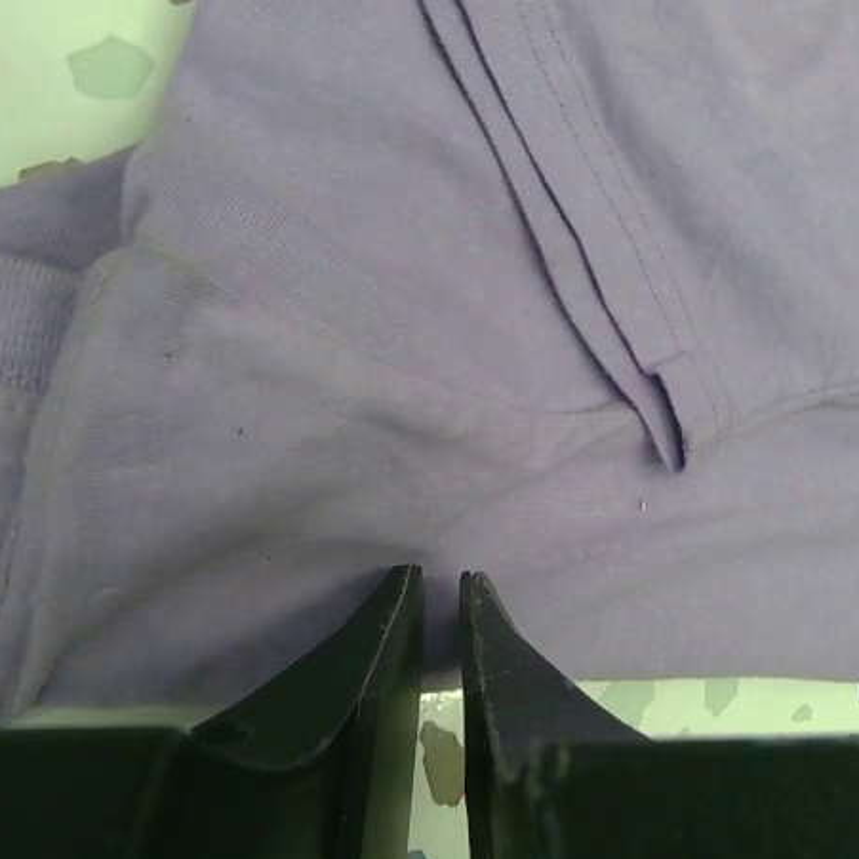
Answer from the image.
In the left-right direction, the lavender cloth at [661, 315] is displaced from the claw by 5.4 centimetres to the right.
Along the gripper's pointing direction, the lavender cloth lies ahead of the fingertips by 6.9 centimetres.
